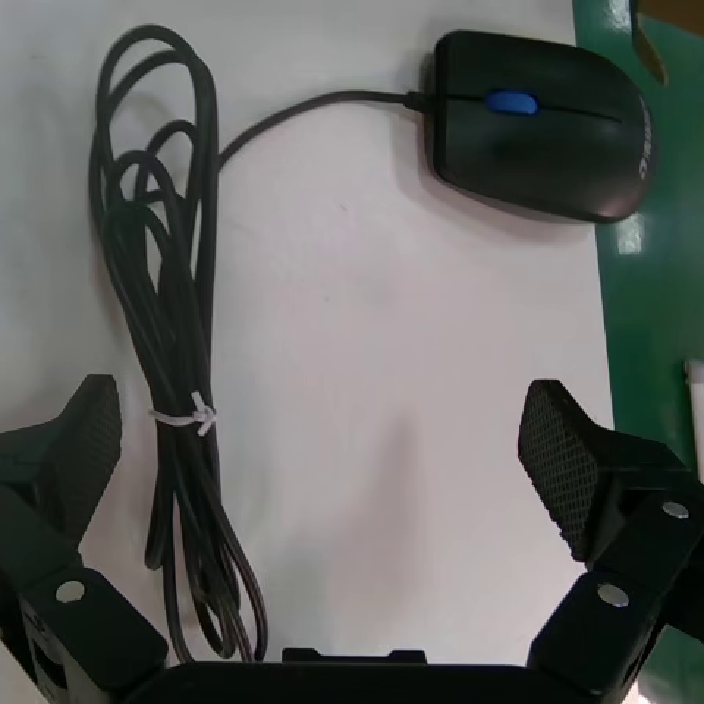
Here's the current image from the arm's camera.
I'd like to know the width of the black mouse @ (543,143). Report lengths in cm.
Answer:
Around 5.9cm.
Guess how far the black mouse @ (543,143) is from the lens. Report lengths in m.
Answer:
Around 0.226m.
